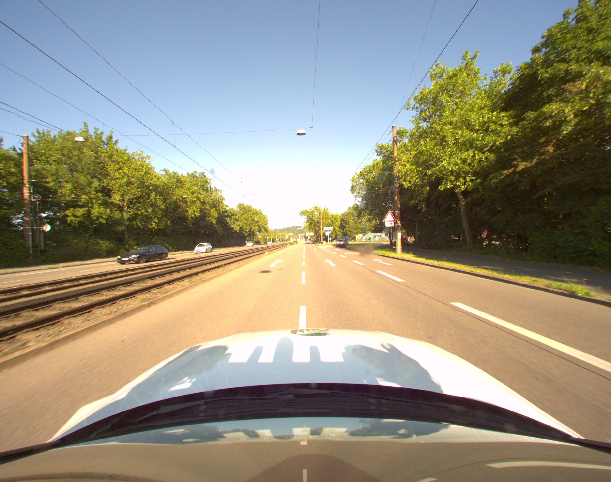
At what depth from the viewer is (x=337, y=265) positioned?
14.0 meters

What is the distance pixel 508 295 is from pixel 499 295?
0.32 metres

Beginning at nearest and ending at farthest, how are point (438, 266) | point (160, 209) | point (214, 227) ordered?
point (438, 266)
point (160, 209)
point (214, 227)

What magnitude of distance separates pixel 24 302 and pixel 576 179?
1899cm

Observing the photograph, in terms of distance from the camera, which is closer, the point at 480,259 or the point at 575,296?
the point at 575,296

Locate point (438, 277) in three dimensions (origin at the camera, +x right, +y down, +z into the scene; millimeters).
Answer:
(5146, 1378, 9201)

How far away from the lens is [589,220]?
948cm

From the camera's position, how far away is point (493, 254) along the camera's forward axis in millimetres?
15841

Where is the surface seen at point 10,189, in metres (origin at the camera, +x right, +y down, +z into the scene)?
(-25.57, -4.42, 20.81)

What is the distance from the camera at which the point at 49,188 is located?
25.3m

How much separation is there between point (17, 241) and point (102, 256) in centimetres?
856

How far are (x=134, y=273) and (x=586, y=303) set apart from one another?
15213 millimetres

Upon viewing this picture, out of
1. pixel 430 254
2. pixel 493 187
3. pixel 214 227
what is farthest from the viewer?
pixel 214 227

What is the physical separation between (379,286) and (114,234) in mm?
40576

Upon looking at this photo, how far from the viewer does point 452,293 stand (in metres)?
6.57

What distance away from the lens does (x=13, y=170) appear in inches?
817

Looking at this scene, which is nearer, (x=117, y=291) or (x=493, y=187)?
(x=117, y=291)

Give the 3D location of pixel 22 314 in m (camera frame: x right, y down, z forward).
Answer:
(-6.19, 1.58, 5.28)

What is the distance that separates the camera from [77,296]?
6.57m

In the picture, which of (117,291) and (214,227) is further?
(214,227)

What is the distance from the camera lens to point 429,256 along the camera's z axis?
60.5ft

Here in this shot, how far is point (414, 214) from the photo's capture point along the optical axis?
93.0 ft

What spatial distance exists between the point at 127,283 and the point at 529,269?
15.9 metres
